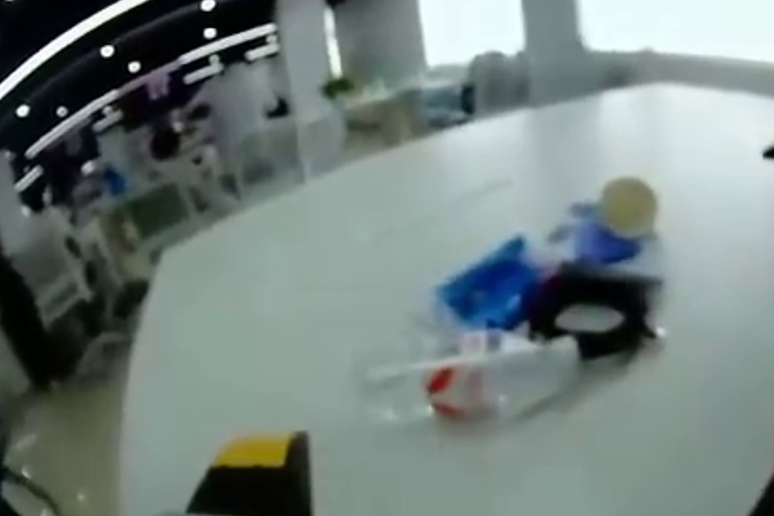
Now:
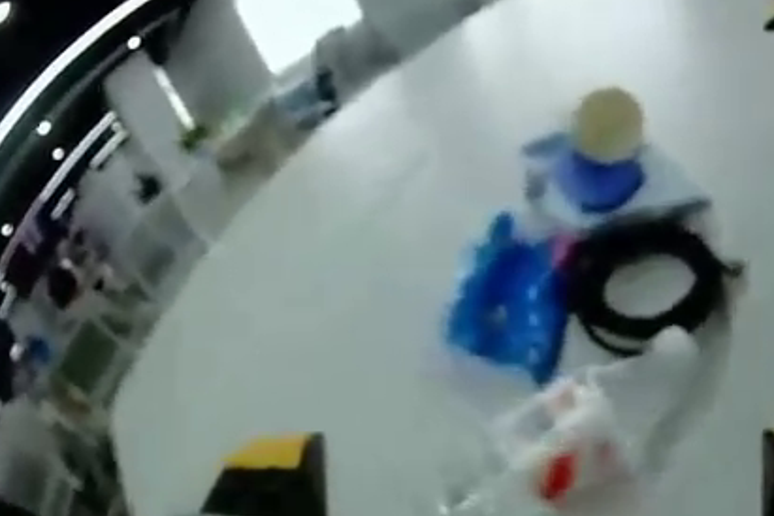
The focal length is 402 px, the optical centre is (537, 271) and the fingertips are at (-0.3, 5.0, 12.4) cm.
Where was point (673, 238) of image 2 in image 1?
[625, 298]
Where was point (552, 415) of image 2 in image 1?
[461, 349]
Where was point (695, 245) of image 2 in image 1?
[636, 308]
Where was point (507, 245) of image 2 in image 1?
[511, 258]
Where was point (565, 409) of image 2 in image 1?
[471, 349]
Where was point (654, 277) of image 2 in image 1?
[593, 315]
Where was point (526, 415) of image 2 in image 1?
[447, 342]
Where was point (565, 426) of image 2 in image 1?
[464, 358]
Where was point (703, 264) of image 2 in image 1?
[633, 321]
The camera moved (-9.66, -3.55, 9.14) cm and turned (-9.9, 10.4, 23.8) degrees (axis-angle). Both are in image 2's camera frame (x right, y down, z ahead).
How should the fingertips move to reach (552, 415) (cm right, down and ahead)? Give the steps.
In image 1: (461, 349)
Lens distortion: small
Without the rotation = (461, 349) rotated by (9.9, -10.4, -23.8) degrees = (412, 322)
Disparity in x = 412 - 552 = -140 px
Pixels from centre = 412 - 537 = -125 px
Depth = (focal length * move right - pixels from centre * move ahead) / disparity = (402 * (-9.66) - (-125) * 9.14) / (-140) = (-3883.32 - (-1142.5)) / (-140) = -2740.82 / (-140) = 19.6 cm
Right of the camera: about 0.8 cm
Down from the camera: about 7.3 cm
From the fingertips = (right, down, depth) - fingertips = (0.8, 7.3, 19.6) - (-0.3, 5.0, 12.4) = (1.1, 2.3, 7.2) cm
Is that point where the fingertips would close? no
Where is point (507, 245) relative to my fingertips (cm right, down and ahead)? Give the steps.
In image 1: (511, 258)
Lens distortion: small
Without the rotation = (511, 258) rotated by (9.9, -10.4, -23.8) degrees = (419, 216)
Disparity in x = 419 - 507 = -88 px
Pixels from centre = 419 - 537 = -118 px
Depth = (focal length * move right - pixels from centre * move ahead) / disparity = (402 * (-9.66) - (-118) * 9.14) / (-88) = (-3883.32 - (-1078.52)) / (-88) = -2804.8 / (-88) = 31.9 cm
Right of the camera = (x - centre x) * depth / focal length = (507 - 537) * 31.9 / 402 = -2.4 cm
Down from the camera = (y - centre y) * depth / focal length = (245 - 271) * 31.9 / 402 = -2.1 cm
From the fingertips = (right, down, depth) - fingertips = (-2.4, -2.1, 31.9) - (-0.3, 5.0, 12.4) = (-2.1, -7.1, 19.5) cm
Is that point where the fingertips would close? no
